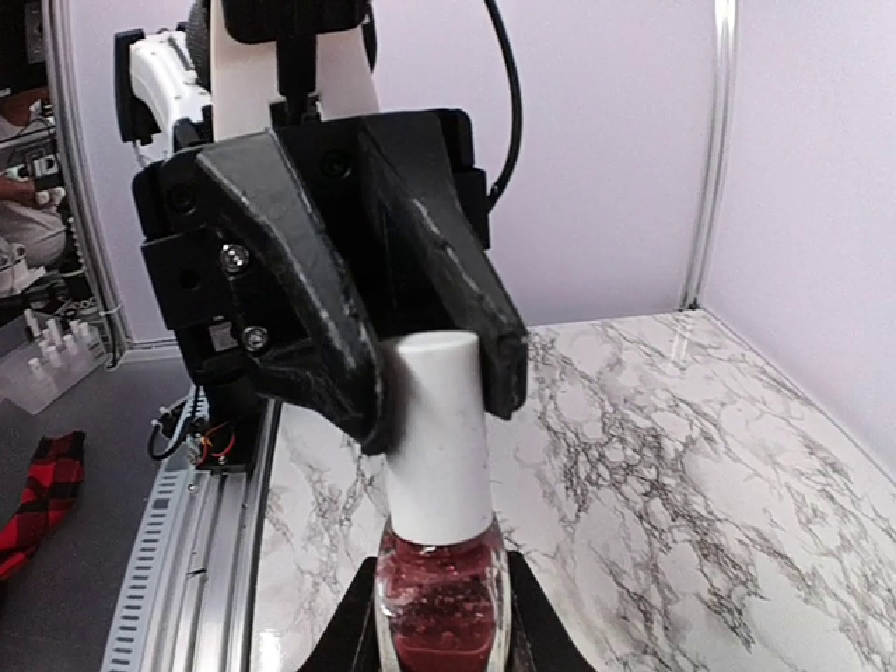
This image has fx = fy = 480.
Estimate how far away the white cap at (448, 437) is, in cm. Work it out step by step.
Actual size ≈ 1.3 cm
Edge pixels: (396, 442), (484, 434)
Apparent size = √((484 − 396)² + (442 − 434)²) = 88 px
Distance = focal length × actual size / apparent size = 480 × 1.3 / 88 = 7.1 cm
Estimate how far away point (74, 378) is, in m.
0.601
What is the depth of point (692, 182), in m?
0.756
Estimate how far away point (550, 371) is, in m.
0.629
